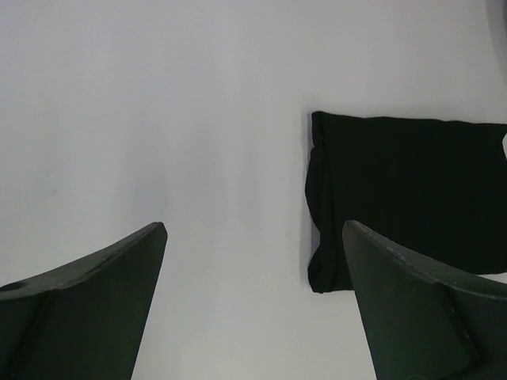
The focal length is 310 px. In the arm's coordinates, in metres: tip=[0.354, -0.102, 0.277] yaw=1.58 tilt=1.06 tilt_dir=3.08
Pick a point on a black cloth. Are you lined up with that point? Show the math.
Black cloth: pixel (423, 181)
Going straight down, the gripper lands at: (230, 240)
Offset right in the picture ≈ 0.262 m
Offset up in the picture ≈ 0.079 m
Picture right, in the arm's axes = (cos(yaw), sin(yaw)) = (cos(1.58), sin(1.58)) = (-0.009, 1.000)
Picture up, in the arm's axes = (-sin(yaw), cos(yaw)) = (-1.000, -0.009)
Move = offset right × picture right + offset up × picture up = 0.262 × (-0.009, 1.000) + 0.079 × (-1.000, -0.009) = (-0.081, 0.261) m
Goal = tip + move = (0.354, -0.102) + (-0.081, 0.261) = (0.273, 0.159) m
Distance to move = √((-0.081)² + 0.261²) = 0.273 m
Lined up (within 0.02 m)? 0.273 ≥ 0.02, so no
